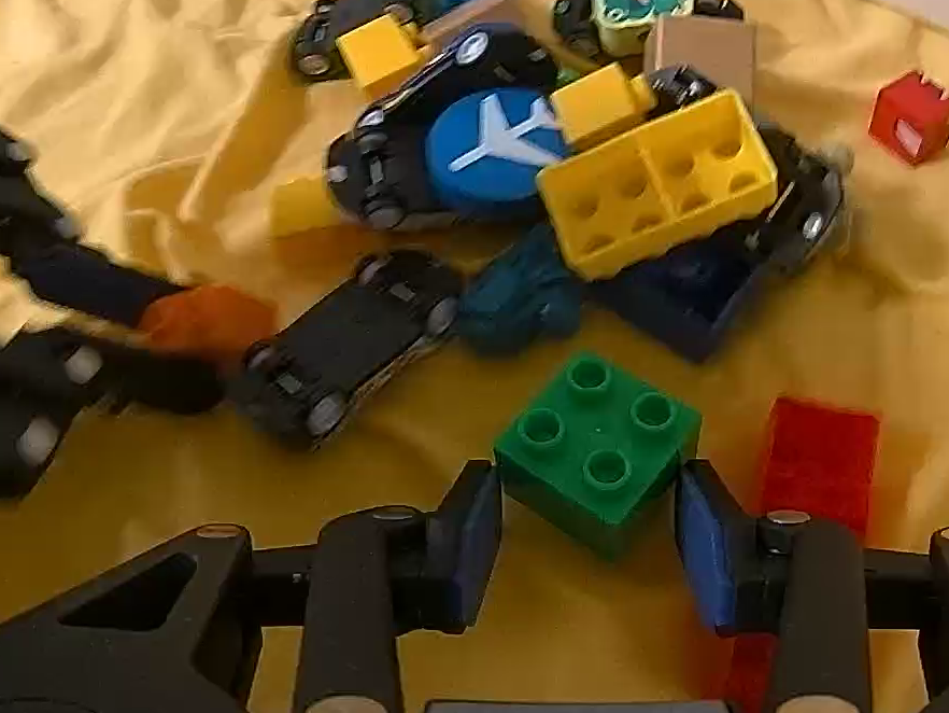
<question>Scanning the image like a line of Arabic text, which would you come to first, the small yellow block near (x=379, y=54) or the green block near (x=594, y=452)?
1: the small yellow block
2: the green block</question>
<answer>2</answer>
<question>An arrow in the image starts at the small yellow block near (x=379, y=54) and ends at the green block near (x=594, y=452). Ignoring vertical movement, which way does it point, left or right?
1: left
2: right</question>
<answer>2</answer>
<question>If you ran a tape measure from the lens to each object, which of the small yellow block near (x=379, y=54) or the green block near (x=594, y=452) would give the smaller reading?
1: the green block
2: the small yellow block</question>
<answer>1</answer>
